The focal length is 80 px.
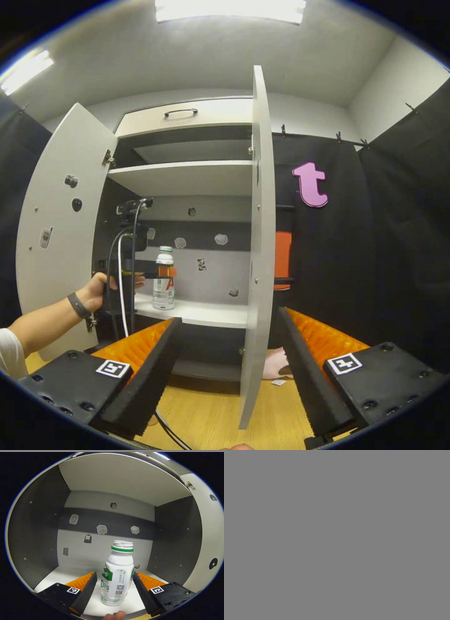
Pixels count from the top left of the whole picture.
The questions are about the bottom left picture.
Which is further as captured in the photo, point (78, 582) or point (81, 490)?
point (81, 490)

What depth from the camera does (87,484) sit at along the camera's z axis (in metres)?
0.24

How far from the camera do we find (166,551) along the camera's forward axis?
0.27m

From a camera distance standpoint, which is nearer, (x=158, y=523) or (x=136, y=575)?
(x=136, y=575)

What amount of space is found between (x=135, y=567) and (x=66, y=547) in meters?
0.37

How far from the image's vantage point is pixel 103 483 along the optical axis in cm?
23.1

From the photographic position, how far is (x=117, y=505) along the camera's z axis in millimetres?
320

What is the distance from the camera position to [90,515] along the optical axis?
0.30 meters

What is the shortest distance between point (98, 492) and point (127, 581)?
0.39 metres

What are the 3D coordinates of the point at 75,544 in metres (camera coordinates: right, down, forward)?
(-0.159, 0.043, 0.295)

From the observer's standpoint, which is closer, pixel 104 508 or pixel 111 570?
pixel 111 570

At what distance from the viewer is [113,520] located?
32.0 centimetres

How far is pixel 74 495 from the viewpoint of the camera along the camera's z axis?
0.908 feet

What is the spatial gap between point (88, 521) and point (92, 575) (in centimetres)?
24.6

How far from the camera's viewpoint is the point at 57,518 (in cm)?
24.4

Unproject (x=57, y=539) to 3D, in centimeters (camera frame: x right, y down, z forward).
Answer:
(-25.0, 1.7, 27.4)

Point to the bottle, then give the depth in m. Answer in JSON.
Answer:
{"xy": [118, 575], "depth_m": 0.099}

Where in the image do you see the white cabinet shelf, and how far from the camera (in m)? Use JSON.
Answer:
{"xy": [60, 575], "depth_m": 0.206}

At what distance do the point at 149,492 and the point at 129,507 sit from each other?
0.435ft
